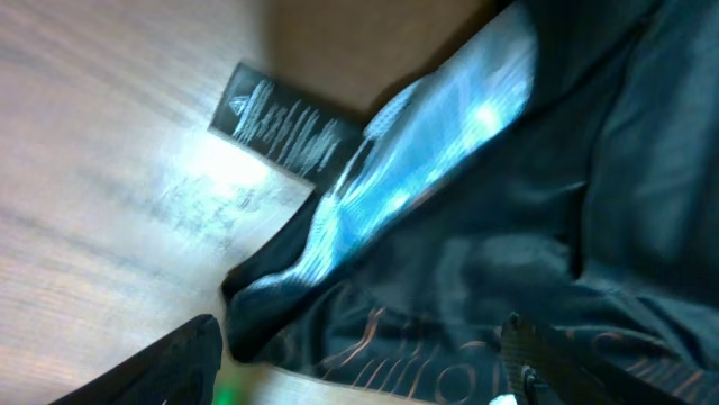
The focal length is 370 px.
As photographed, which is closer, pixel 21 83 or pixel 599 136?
pixel 21 83

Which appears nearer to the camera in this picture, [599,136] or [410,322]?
[599,136]

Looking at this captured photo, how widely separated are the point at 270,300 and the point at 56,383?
12.7 centimetres

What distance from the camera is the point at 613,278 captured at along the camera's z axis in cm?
19.0

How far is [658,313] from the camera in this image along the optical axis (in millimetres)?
200

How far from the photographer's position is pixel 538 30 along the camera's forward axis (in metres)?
0.136

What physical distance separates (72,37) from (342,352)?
17.9cm

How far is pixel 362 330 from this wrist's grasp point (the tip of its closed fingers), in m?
0.103

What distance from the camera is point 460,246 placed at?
0.178 m

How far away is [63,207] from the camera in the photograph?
0.151 meters

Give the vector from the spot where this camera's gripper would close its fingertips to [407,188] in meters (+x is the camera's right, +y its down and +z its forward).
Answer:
(0.020, -0.040, 0.064)

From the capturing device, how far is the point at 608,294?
19.6cm

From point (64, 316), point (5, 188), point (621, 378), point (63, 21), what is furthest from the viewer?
point (64, 316)

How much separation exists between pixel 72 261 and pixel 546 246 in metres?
0.224

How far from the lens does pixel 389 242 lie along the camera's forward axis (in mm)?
173

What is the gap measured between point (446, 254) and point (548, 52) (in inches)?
3.84

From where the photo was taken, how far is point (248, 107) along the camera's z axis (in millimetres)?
141

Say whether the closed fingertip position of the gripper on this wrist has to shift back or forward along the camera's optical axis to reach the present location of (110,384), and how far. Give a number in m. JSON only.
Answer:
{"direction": "back", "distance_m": 0.036}

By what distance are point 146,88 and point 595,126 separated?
0.183 m

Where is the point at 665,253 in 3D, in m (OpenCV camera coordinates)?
(0.156, 0.026, 0.186)

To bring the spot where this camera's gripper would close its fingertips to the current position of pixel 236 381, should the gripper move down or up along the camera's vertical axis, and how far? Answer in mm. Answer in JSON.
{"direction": "down", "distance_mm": 67}

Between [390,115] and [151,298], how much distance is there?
0.142 metres

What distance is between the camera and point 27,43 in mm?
124

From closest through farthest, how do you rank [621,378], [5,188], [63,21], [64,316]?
[621,378] < [63,21] < [5,188] < [64,316]

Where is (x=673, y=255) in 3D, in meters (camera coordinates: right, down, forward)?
(0.161, 0.027, 0.187)

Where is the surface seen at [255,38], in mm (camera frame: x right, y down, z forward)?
(-39, -59, 131)

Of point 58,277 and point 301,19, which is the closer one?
point 301,19
